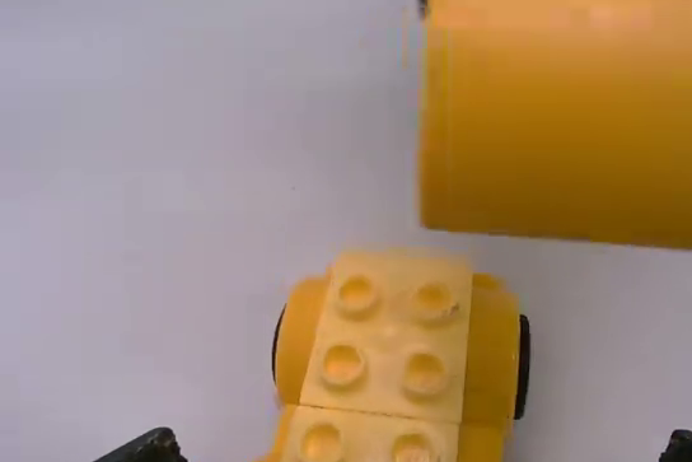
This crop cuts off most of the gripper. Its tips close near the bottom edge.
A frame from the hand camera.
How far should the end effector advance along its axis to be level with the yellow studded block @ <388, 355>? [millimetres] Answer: 13
